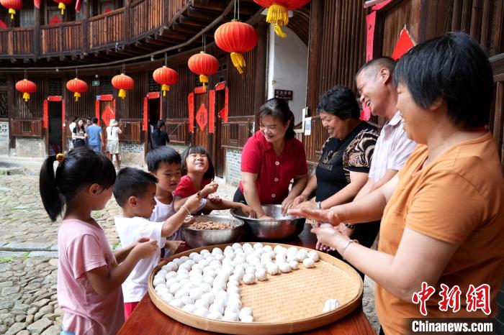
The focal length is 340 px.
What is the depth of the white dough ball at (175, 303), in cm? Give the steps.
Endpoints: (171, 300), (183, 305)
Real span ≈ 5.0 cm
Span in pixels = √((183 - 171)² + (305 - 300)²) = 13 px
Distance = focal length × real span / span in pixels = 340 × 5.0 / 13 = 130.8 cm
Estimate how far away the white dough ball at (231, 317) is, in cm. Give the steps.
Endpoints: (222, 317), (238, 317)
Real span ≈ 5.6 cm
Span in pixels = 238 - 222 = 16 px
Distance = focal length × real span / span in pixels = 340 × 5.6 / 16 = 119.0 cm
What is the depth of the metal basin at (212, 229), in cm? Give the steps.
Endpoints: (180, 234), (244, 224)
Real span ≈ 35.7 cm
Span in pixels = √((244 - 180)² + (234 - 224)²) = 65 px
Distance = focal length × real span / span in pixels = 340 × 35.7 / 65 = 186.7 cm
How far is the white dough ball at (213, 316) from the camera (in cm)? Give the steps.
Endpoints: (207, 315), (222, 317)
Real span ≈ 5.3 cm
Span in pixels = √((222 - 207)² + (317 - 315)²) = 15 px
Distance = focal length × real span / span in pixels = 340 × 5.3 / 15 = 120.1 cm
